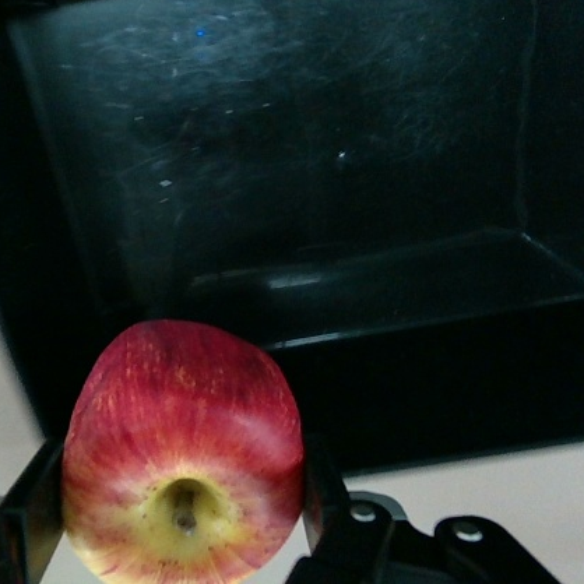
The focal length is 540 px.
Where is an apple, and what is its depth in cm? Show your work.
Pixel: (183, 461)
Opposite edges: (64, 451), (302, 451)
Size in the image = 302 − 64 = 238 px
Real size ≈ 6.0 cm
Distance = focal length × real size ÷ size in the image = 540 × 6.0 ÷ 238 = 13.6 cm
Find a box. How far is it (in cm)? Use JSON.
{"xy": [358, 143], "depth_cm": 28.3}
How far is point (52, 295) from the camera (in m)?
0.26
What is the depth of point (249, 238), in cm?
30.4
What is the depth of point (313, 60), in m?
0.27
